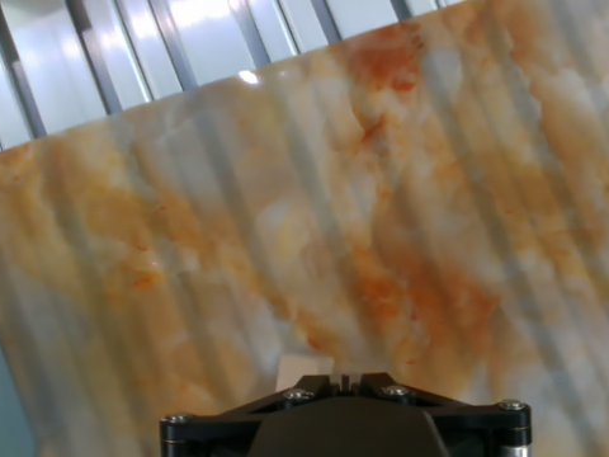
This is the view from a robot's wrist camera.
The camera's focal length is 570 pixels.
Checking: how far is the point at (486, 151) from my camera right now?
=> 12 in.
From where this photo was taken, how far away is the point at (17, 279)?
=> 12 in.
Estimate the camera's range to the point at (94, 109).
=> 12 in.
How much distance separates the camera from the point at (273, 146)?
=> 12 in.
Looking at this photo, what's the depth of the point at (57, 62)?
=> 12 in.
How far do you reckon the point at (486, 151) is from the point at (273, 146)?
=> 4 in.
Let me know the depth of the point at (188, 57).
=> 12 in.
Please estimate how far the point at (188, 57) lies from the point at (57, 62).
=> 3 in.
